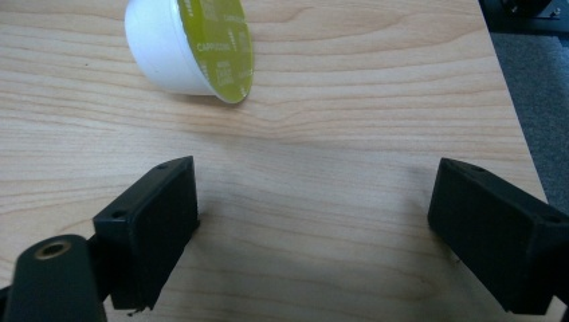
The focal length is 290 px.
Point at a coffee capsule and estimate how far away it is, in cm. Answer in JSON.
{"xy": [188, 50], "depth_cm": 8.9}
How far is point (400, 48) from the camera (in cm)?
13.9
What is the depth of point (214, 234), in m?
0.099
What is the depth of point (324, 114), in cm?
12.1
